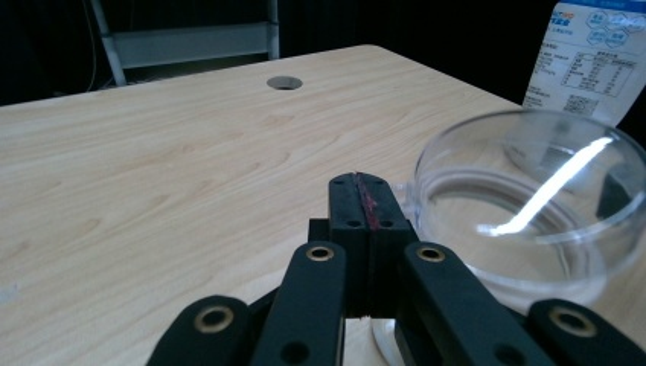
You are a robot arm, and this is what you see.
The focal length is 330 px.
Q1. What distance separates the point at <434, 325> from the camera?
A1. 5.6 centimeters

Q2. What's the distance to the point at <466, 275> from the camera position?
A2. 6.5 centimeters

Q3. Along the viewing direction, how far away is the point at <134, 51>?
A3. 139.4 centimeters

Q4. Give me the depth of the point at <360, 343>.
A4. 18.8 centimeters

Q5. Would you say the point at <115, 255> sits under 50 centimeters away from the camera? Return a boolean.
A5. true

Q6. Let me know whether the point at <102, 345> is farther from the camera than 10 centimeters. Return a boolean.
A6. true

